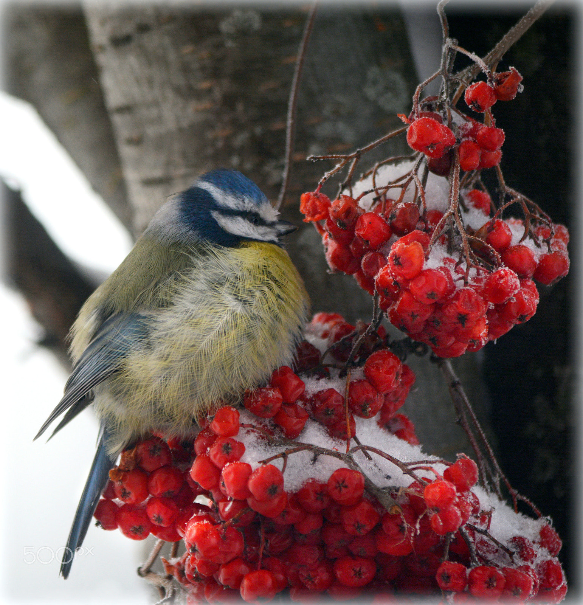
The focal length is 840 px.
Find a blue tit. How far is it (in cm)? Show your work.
Pixel: (183, 324)
Edge pixels: (62, 575), (268, 200)
Apparent span = √((268 - 62)² + (575 - 200)²) = 428 px
True span ≈ 11.0 cm
Depth = focal length × true span / apparent span = 840 × 11.0 / 428 = 21.6 cm
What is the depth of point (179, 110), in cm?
28.2
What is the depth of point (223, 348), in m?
0.206
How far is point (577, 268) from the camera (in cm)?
25.9
